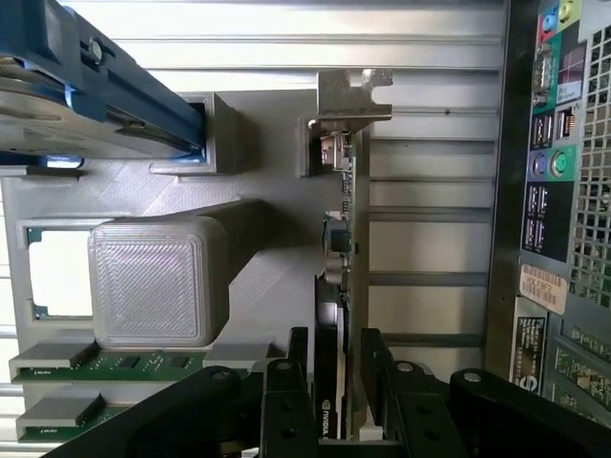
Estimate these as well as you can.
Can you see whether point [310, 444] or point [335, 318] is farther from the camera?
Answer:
point [335, 318]
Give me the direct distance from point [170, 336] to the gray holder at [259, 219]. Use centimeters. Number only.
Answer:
12.4
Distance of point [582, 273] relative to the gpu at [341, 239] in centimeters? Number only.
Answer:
10.7
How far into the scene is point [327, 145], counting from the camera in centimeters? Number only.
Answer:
15.2
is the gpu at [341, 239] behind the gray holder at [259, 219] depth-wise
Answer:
No.
